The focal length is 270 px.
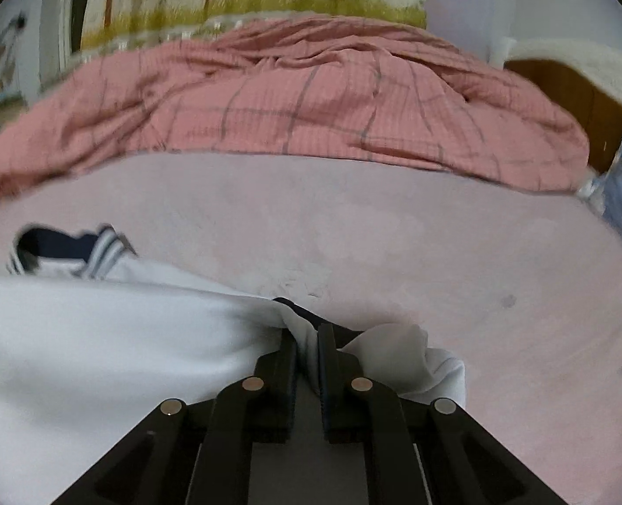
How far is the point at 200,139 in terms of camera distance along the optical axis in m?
0.38

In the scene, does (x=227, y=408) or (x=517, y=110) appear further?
(x=517, y=110)

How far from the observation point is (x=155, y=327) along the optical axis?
0.460ft

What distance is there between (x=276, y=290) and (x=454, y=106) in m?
0.43

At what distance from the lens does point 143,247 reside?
8.27 inches

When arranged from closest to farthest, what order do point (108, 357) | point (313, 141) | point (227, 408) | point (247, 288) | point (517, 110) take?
1. point (227, 408)
2. point (108, 357)
3. point (247, 288)
4. point (313, 141)
5. point (517, 110)

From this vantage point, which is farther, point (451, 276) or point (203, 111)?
point (203, 111)

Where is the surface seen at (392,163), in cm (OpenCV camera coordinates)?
(11.4, -12.6, 35.2)

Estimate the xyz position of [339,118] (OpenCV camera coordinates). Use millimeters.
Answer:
(41, -194, 355)

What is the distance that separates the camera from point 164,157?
36.6 centimetres

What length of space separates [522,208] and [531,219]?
1.03 inches

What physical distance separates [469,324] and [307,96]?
13.52 inches

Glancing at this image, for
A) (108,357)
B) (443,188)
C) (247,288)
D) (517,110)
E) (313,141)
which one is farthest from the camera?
(517,110)

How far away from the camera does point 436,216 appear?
0.26m

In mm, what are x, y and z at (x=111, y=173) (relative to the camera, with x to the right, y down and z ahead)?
(-319, -130, 332)

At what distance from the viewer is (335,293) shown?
0.18m

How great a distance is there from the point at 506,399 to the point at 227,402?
16.1 cm

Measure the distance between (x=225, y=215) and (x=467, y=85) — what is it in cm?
57.0

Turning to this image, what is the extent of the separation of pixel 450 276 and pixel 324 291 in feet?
0.35

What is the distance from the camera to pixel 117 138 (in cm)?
36.9

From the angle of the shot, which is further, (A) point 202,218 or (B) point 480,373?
(A) point 202,218

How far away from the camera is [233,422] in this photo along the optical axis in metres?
0.06

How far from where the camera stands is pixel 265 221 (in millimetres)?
242
